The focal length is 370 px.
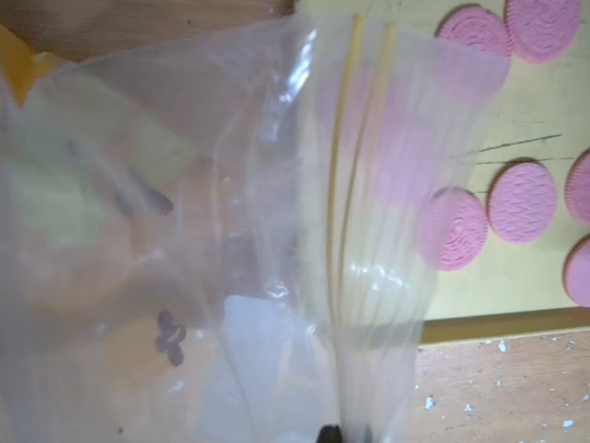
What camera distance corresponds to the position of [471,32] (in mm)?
179

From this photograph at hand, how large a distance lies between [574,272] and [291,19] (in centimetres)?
21.2

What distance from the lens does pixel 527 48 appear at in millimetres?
183

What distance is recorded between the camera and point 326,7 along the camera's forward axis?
0.555ft

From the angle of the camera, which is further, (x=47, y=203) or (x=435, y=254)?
(x=435, y=254)

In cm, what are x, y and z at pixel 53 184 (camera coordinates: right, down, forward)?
(-9.7, -1.4, 16.4)

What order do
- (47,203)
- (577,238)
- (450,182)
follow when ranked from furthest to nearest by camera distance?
(577,238)
(450,182)
(47,203)

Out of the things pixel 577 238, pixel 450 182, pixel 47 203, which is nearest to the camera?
pixel 47 203

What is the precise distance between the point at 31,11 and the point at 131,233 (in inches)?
3.53

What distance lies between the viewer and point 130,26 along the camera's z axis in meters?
0.167

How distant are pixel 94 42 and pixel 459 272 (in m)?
0.206

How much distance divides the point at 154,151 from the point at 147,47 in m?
0.041

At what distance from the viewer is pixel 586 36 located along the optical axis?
0.186m

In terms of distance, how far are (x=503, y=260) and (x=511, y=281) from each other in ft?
0.048

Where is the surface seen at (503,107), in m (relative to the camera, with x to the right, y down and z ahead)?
(0.113, -0.057, 0.188)

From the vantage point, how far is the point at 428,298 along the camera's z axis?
0.201 m

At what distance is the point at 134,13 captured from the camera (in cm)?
16.6

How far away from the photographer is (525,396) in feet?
0.752

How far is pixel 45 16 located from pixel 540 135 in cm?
24.1

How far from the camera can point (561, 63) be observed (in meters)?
0.187

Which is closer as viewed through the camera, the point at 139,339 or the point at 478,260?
the point at 139,339

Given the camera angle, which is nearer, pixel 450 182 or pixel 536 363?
pixel 450 182

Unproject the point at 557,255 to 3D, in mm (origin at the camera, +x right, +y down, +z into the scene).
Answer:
(161, 19, 208)
